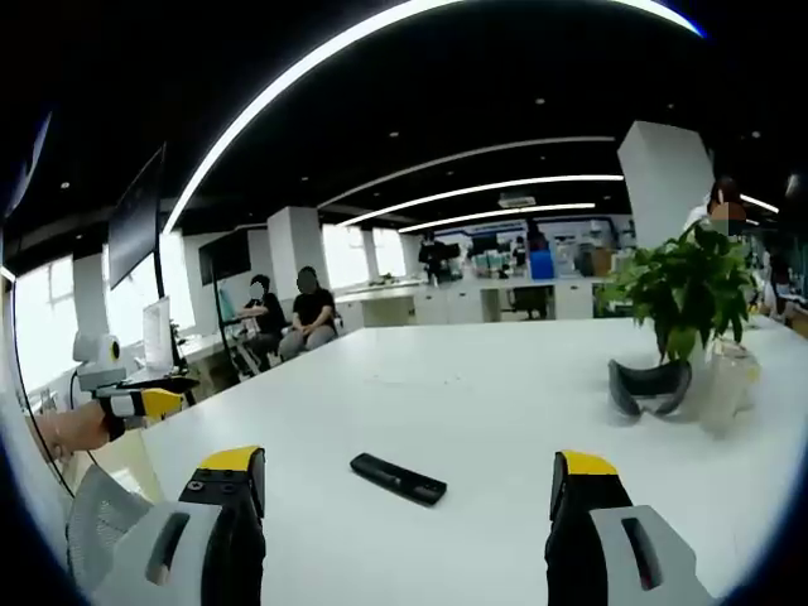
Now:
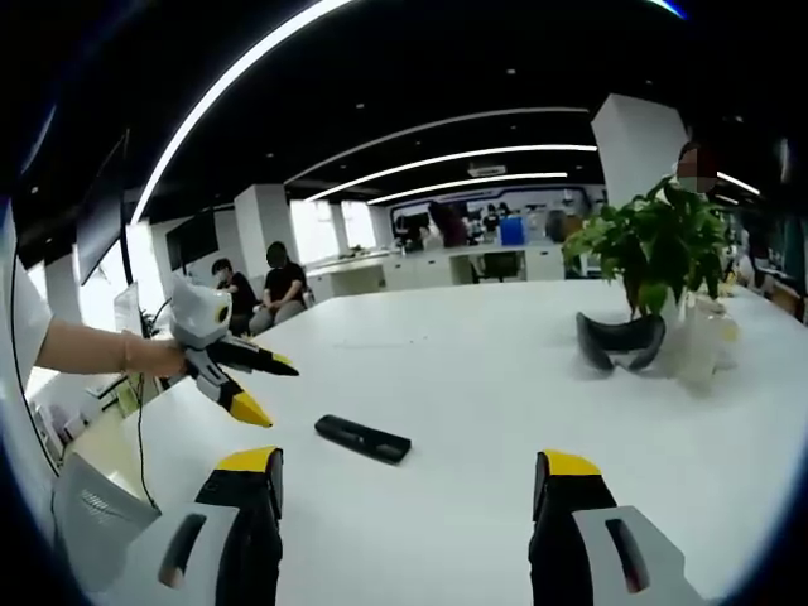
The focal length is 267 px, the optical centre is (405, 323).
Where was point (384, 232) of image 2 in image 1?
[414, 261]
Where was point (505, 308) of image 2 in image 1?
[537, 349]
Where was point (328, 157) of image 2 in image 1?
[362, 183]
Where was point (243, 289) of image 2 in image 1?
[273, 310]
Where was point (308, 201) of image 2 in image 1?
[341, 226]
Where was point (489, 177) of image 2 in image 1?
[519, 208]
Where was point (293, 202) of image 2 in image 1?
[325, 227]
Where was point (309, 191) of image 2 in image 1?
[342, 216]
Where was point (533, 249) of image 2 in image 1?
[563, 283]
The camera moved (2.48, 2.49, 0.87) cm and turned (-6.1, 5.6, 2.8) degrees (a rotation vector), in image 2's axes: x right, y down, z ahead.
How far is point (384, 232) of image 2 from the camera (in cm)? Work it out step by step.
In image 1: (414, 261)
Lens distortion: small
Corrected for the turn = (414, 261) rotated by (6.1, -5.6, -2.8) degrees = (384, 230)
Shift in y = 230 − 232 = -2 px, too small to triangulate
Depth by eye ≈ 521.9 cm
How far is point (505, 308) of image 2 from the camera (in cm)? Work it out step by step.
In image 1: (537, 349)
Lens distortion: too large to triangulate
Depth by eye ≈ 74.4 cm
